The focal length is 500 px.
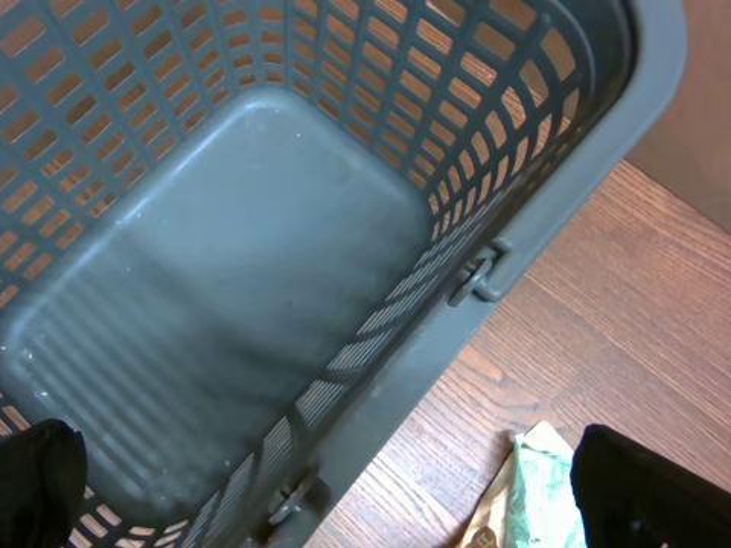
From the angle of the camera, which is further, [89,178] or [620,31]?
[89,178]

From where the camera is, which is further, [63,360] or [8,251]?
[63,360]

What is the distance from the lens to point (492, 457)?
43.6 cm

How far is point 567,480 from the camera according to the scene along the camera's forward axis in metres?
0.437

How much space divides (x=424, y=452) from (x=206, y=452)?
18.3 centimetres

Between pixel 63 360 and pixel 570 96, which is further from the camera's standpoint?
pixel 63 360

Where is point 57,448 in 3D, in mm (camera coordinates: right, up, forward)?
(-57, -32, 85)

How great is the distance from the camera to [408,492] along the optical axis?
16.57 inches

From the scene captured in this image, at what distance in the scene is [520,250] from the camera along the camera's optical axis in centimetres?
16.6

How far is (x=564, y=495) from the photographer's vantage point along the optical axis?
43.3 centimetres

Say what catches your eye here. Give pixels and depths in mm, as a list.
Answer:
- grey basket (212, 289): 418 mm

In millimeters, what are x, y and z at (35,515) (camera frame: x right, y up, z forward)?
(-58, -43, 81)

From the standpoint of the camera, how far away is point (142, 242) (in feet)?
1.383

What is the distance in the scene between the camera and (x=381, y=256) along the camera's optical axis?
0.440 m

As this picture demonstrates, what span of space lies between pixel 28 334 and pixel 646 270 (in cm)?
56.3

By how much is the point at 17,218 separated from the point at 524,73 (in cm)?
35.4

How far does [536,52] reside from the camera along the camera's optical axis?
0.261m

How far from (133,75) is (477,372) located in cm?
37.0
